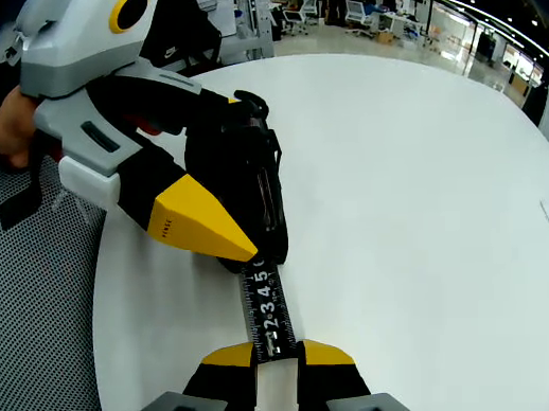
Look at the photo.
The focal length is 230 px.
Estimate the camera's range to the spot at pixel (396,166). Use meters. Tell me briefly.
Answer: In this image, the depth of the spot at pixel (396,166) is roughly 0.188 meters.
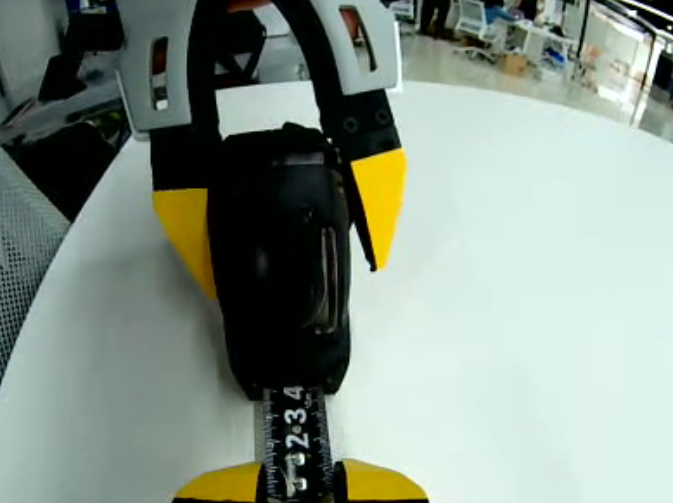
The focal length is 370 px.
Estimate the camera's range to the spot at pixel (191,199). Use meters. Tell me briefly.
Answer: In this image, the depth of the spot at pixel (191,199) is roughly 0.121 meters.
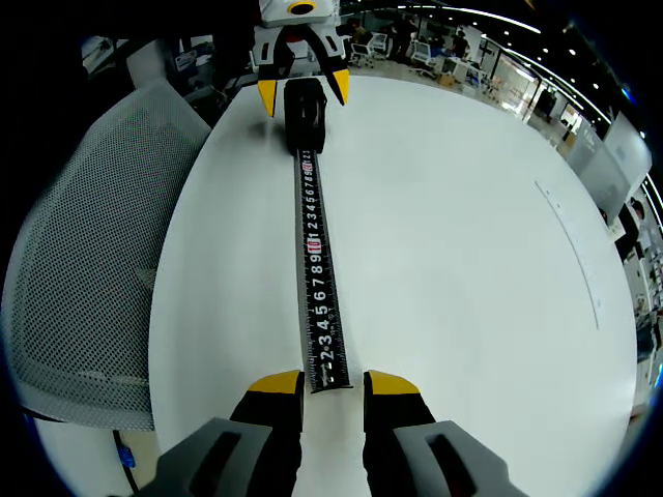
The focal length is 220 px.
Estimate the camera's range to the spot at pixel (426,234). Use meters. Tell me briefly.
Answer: In this image, the depth of the spot at pixel (426,234) is roughly 0.189 meters.
